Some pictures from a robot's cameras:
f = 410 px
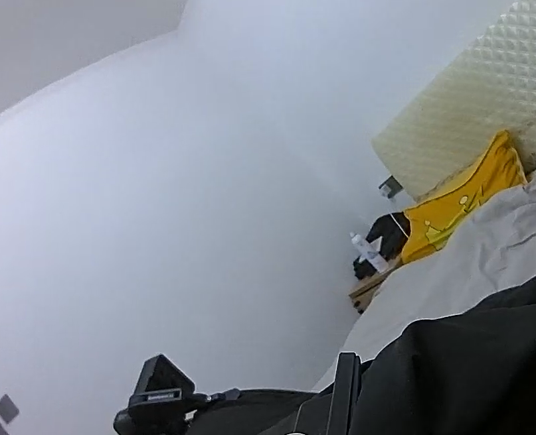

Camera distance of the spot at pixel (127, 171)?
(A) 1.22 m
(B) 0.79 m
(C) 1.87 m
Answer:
C
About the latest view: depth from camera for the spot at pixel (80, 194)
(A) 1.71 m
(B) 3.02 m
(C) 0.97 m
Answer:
A
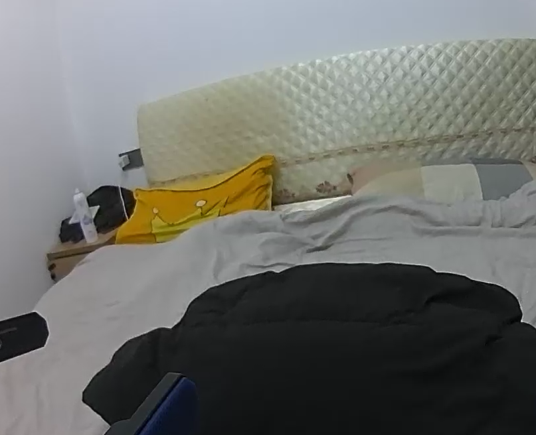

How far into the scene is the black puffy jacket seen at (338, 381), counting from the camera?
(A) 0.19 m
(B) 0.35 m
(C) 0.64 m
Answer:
B
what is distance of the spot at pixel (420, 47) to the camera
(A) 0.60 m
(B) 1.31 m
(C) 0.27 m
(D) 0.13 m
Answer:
B
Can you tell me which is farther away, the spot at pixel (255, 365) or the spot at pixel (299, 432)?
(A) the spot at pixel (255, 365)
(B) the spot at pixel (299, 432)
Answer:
A
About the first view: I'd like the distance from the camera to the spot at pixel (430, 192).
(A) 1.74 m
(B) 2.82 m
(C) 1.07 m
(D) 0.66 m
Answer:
A
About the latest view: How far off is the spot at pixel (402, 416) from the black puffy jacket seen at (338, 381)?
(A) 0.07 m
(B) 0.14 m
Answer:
A
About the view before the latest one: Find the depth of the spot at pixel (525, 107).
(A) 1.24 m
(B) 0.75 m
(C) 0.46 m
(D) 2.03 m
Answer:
A
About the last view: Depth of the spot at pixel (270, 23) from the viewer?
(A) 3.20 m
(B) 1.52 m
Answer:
B
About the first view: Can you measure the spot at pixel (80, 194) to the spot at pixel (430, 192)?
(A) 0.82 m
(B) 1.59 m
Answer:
B
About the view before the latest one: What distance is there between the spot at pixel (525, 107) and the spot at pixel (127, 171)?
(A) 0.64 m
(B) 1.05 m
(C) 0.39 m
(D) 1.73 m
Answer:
D
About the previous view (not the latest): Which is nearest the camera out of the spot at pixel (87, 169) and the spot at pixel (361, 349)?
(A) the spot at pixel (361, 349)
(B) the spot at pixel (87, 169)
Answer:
A
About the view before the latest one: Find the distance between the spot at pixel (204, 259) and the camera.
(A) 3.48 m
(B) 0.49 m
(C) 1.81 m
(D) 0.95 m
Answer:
C
